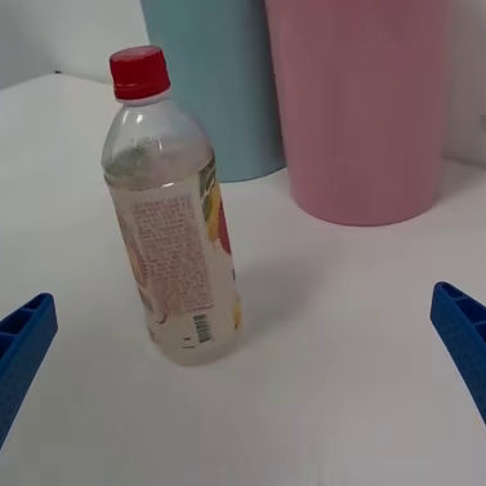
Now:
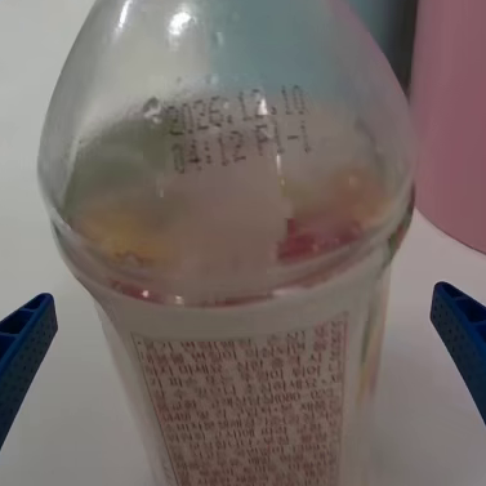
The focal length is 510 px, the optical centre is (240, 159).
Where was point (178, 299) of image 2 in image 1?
[142, 191]
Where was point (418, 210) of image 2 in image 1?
[295, 204]
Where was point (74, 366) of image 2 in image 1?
[100, 293]
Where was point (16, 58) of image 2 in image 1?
[34, 135]
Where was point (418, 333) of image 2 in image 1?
[282, 260]
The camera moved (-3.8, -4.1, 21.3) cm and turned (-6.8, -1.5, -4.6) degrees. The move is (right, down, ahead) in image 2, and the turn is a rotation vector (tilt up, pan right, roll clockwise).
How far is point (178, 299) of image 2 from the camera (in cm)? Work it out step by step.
Match in image 1: (142, 191)
Lens distortion: small
Corrected for the turn = (142, 191) rotated by (6.8, 1.5, 4.6) degrees = (156, 123)
Parallax in y = 123 - 299 = -176 px
Pixels from centre = 123 - 159 = -36 px
Depth = (focal length * move down - pixels from centre * move ahead) / parallax = (510 * (-4.1) - (-36) * 21.3) / (-176) = (-2091 - (-766.8)) / (-176) = -1324.2 / (-176) = 7.5 cm
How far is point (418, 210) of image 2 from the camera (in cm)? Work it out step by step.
Match in image 1: (295, 204)
Lens distortion: small
Corrected for the turn = (295, 204) rotated by (6.8, 1.5, 4.6) degrees = (307, 148)
Parallax in x = 307 - 418 = -111 px
Pixels from centre = 307 - 240 = 67 px
Depth = (focal length * move right - pixels from centre * move ahead) / parallax = (510 * (-3.8) - 67 * 21.3) / (-111) = (-1938 - 1427.1) / (-111) = -3365.1 / (-111) = 30.3 cm
